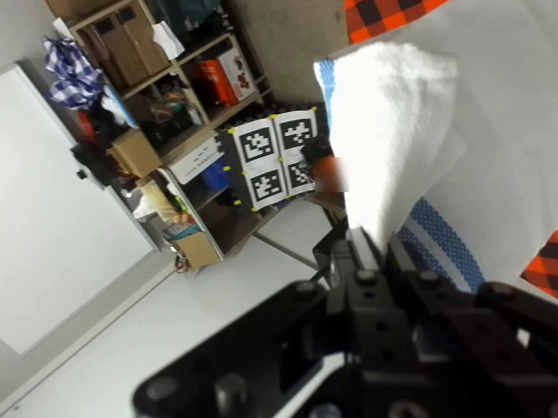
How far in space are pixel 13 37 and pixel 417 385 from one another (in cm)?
205.3

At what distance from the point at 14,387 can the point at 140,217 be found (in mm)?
1046

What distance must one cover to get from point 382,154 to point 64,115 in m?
1.980

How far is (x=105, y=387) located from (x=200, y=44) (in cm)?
169.6

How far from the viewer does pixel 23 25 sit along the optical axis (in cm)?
170.2

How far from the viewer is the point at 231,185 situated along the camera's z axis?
7.559ft

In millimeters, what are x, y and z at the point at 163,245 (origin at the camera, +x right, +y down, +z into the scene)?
(-640, 202, 2387)

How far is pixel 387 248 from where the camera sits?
0.498 ft

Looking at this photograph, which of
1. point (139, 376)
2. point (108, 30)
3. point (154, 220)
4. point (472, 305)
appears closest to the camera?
point (472, 305)

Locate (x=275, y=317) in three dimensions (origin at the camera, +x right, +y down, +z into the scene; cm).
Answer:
(-0.1, 2.8, 10.8)

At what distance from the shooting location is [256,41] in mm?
2249

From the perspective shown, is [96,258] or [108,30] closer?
[108,30]

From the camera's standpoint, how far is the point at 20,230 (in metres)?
1.896

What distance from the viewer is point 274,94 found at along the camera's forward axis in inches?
96.30

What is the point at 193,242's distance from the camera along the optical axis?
223.0cm

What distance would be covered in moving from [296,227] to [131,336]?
1.055 metres

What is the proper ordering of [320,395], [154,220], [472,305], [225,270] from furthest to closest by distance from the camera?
[225,270] > [154,220] > [472,305] > [320,395]

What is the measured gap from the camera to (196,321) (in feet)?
7.198

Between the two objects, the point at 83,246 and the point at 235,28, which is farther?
the point at 235,28

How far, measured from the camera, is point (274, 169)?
2310 mm

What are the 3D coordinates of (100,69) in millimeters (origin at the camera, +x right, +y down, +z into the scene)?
(-695, -547, 1688)

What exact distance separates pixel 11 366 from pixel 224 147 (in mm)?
1456

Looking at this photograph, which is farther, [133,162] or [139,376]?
[139,376]
